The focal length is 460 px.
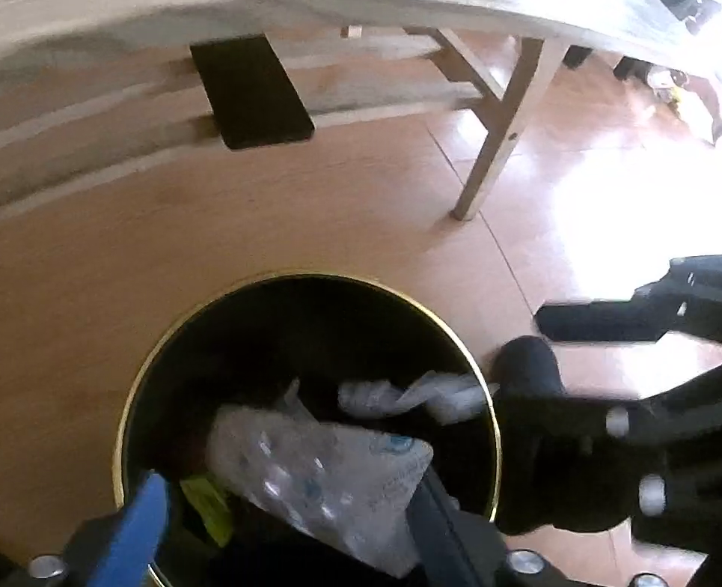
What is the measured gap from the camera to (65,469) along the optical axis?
0.393 m

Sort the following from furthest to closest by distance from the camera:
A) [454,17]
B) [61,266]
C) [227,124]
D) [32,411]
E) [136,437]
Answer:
[61,266] → [32,411] → [227,124] → [136,437] → [454,17]

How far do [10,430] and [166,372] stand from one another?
1.014 ft

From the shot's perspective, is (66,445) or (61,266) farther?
(61,266)

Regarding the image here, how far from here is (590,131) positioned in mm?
990

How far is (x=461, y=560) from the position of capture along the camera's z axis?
0.258 feet

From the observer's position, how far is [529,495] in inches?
18.79

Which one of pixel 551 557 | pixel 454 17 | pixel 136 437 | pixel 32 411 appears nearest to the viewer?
pixel 454 17

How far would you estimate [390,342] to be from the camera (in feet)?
1.152

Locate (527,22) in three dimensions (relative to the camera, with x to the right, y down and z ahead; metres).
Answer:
(0.085, -0.132, 0.185)

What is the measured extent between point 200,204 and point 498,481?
1.596 feet

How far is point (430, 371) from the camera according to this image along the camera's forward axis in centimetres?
33.9

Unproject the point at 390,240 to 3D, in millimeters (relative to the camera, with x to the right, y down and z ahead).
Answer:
(43, -74, 645)

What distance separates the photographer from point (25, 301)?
0.445m

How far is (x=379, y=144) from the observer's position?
28.24 inches

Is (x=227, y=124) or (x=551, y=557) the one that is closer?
(x=227, y=124)

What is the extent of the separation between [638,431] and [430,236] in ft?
1.900

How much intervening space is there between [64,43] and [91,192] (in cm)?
52.0

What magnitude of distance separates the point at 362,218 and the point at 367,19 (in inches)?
19.50

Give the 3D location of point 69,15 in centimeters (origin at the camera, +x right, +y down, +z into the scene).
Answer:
(-7.7, -8.6, 9.6)

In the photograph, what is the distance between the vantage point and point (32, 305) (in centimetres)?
44.7

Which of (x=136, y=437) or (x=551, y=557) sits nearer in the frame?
(x=136, y=437)

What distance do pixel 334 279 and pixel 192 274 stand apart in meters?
0.300
